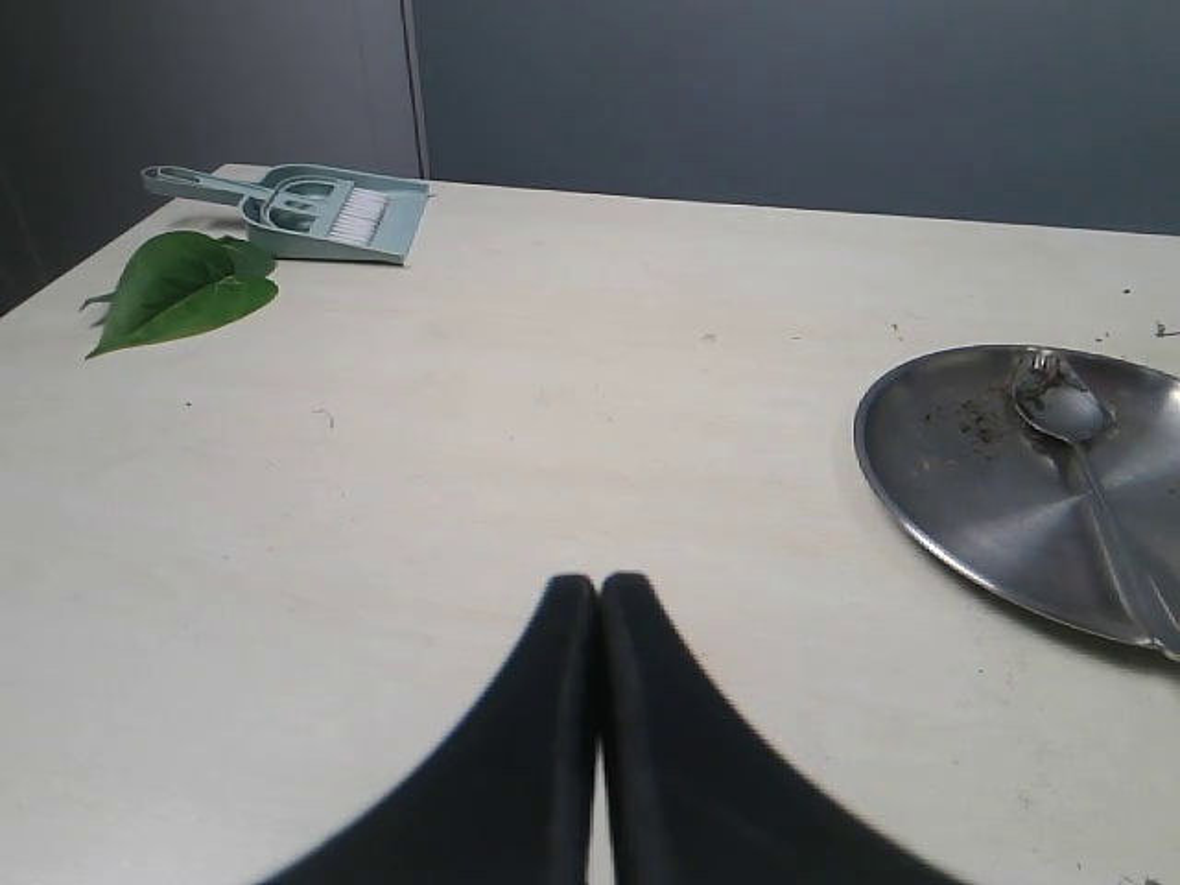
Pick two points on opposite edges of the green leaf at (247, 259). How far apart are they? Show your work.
True size ≈ 3.4 cm
Edge pixels: (224, 248), (272, 272)
Size in pixels = sqrt((272 - 224)^2 + (272 - 248)^2) = 54 px
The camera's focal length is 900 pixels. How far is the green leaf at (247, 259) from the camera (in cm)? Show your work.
Distance from the camera = focal length * true size / size in pixels = 900 * 3.4 / 54 = 56.7 cm
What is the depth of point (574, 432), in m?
0.44
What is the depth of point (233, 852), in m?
0.27
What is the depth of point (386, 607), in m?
0.35
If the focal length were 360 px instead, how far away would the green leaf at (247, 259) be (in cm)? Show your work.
Distance from the camera = focal length * true size / size in pixels = 360 * 3.4 / 54 = 22.7 cm
